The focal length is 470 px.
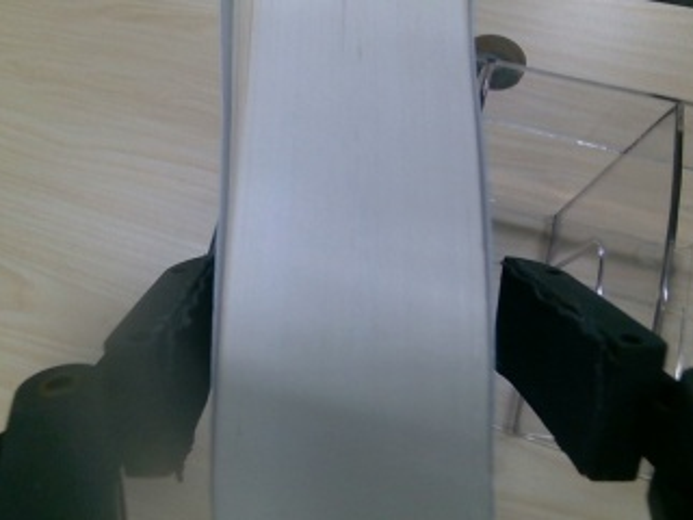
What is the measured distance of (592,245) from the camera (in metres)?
0.311

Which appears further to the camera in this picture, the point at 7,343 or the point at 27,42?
the point at 27,42

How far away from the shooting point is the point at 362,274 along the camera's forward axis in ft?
0.228

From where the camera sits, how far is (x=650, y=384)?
71 millimetres

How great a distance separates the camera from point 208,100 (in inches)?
13.70

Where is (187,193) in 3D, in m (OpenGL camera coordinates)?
(-0.112, 0.047, -0.325)

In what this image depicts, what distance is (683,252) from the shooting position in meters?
0.310

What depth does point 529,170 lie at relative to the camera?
328mm

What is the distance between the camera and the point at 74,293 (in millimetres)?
305

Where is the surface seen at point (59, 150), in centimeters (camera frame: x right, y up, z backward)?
(-21.5, 8.2, -33.8)

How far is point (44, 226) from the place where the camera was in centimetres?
32.0

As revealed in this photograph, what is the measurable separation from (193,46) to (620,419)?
38.4 cm

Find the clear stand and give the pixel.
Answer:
[616, 185]

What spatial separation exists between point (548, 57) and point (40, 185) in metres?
0.388

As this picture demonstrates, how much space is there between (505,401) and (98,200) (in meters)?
0.301

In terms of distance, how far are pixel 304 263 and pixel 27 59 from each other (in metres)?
0.420

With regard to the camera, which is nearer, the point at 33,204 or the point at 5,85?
the point at 33,204

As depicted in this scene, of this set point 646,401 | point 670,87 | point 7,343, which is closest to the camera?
point 646,401

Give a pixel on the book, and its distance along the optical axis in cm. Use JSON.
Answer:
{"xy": [351, 269], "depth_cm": 6.9}
